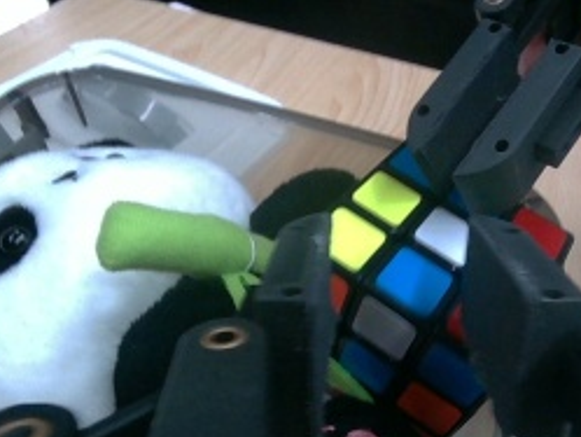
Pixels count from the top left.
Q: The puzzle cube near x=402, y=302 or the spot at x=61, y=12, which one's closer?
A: the puzzle cube near x=402, y=302
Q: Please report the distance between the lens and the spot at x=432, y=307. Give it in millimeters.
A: roughly 144 millimeters
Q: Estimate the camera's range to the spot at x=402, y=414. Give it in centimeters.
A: roughly 15.7 centimeters
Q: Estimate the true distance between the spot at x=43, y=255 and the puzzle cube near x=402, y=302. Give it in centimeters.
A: roughly 11.8 centimeters
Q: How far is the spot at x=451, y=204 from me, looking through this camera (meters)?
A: roughly 0.158 meters
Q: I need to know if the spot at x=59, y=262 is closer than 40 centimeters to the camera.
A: yes
